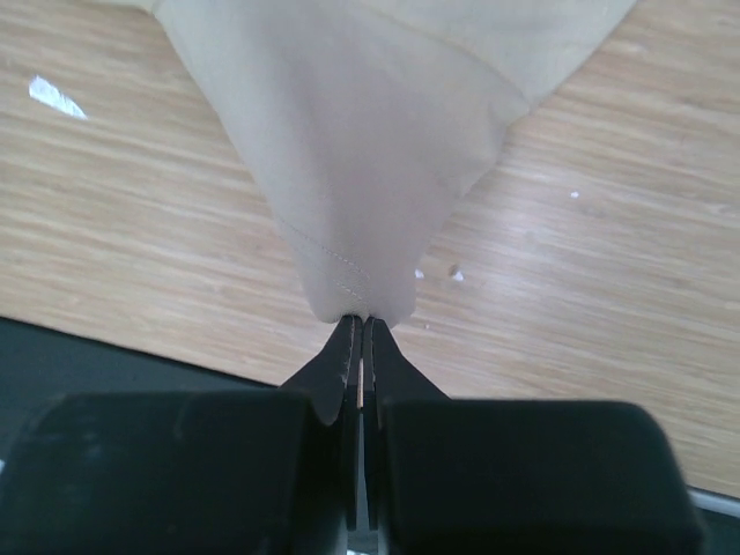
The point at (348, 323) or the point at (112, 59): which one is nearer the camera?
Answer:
point at (348, 323)
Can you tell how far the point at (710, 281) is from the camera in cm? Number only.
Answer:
26.0
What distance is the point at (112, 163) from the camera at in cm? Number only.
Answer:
26.7
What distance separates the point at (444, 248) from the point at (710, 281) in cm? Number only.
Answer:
15.6
